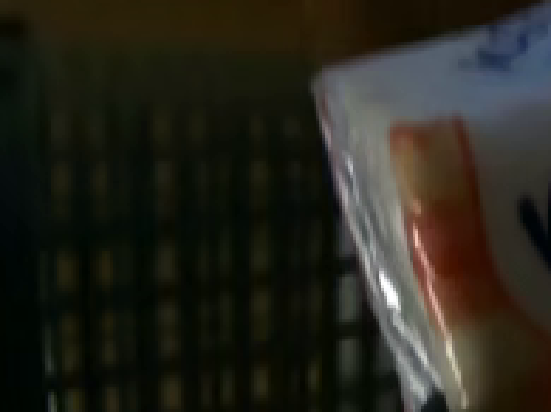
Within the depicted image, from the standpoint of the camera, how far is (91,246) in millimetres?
448

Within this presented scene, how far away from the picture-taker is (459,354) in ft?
0.258

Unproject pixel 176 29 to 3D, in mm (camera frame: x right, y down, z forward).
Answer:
(-91, -173, 925)

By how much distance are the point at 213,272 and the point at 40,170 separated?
0.300ft

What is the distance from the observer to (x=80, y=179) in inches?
17.50

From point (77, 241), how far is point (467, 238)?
0.385 meters

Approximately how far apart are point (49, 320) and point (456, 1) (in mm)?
304

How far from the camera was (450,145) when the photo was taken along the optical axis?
73 mm

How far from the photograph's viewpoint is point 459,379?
0.262 ft

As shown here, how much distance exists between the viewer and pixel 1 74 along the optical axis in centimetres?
45.6

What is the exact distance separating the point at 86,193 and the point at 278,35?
20.55 inches

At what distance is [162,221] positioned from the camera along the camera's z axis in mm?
456

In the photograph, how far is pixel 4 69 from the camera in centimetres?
46.1

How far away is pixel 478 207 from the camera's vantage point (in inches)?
2.92

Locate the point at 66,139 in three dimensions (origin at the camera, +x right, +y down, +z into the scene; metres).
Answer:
(-0.091, -0.031, 0.448)

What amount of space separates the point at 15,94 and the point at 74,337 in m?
0.114

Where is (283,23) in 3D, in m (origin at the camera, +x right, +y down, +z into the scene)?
(0.011, -0.183, 0.930)
